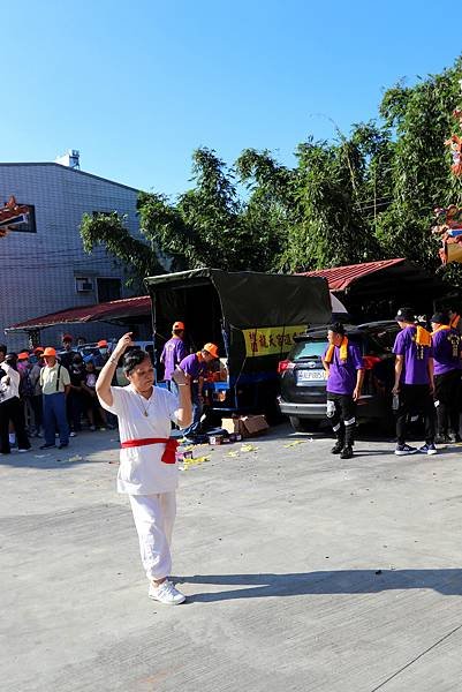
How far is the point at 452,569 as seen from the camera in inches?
178

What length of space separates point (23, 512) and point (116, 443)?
4.49 m

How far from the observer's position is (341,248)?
60.0ft

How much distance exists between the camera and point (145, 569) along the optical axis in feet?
14.6

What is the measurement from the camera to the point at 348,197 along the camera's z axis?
18.5 metres

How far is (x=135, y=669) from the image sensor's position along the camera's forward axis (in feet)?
11.2

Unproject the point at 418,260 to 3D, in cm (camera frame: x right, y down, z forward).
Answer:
(516, -236, 1827)

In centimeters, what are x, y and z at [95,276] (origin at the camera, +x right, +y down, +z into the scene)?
(-536, -275, 2623)

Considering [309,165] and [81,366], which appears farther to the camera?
[309,165]

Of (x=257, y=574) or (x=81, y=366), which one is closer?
(x=257, y=574)

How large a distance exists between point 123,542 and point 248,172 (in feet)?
62.2

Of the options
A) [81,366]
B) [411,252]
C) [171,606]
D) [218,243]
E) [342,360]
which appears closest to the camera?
[171,606]

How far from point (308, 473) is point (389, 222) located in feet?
39.5

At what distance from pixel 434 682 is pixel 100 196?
25253 mm

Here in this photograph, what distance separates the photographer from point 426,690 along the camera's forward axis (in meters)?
3.07

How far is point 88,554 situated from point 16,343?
65.7 feet

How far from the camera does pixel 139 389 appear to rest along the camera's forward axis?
4.41 metres

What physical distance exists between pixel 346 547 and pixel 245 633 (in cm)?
155

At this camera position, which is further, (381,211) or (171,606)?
(381,211)

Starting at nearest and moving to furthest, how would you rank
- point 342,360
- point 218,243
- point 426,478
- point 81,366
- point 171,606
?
point 171,606, point 426,478, point 342,360, point 81,366, point 218,243

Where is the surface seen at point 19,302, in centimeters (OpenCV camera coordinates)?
(-765, -156, 2402)

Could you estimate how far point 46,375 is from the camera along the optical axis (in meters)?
11.2

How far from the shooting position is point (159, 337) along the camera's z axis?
12.7 m
